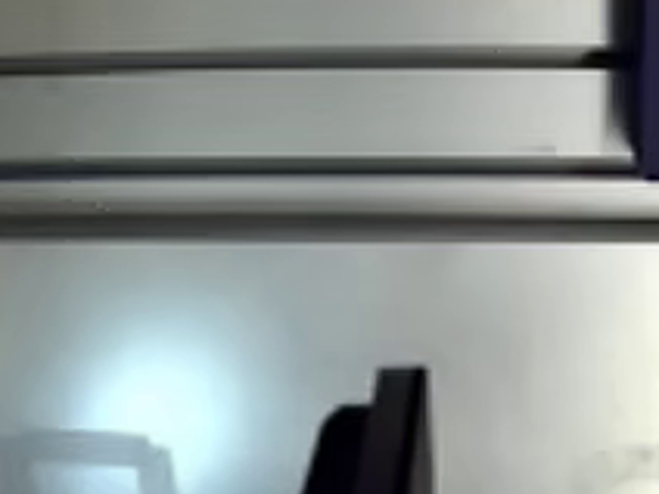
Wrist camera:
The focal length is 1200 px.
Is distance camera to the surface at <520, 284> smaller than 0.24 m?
Nope
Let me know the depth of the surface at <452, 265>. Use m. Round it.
Roughly 0.53 m
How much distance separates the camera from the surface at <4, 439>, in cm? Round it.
Roughly 60 cm
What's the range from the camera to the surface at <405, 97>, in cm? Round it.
Roughly 52 cm
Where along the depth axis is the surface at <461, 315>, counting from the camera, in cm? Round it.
Roughly 54 cm
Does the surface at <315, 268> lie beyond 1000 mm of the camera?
Nope
